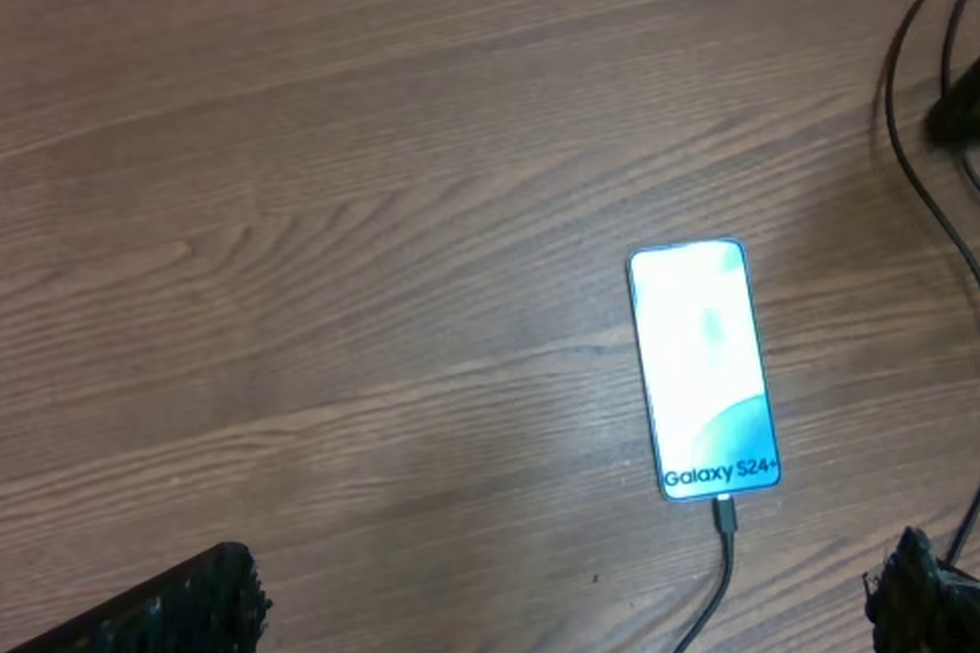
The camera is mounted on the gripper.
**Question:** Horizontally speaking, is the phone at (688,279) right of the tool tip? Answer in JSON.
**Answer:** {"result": true}

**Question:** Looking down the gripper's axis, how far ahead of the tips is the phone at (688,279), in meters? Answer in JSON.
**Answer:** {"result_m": 0.321}

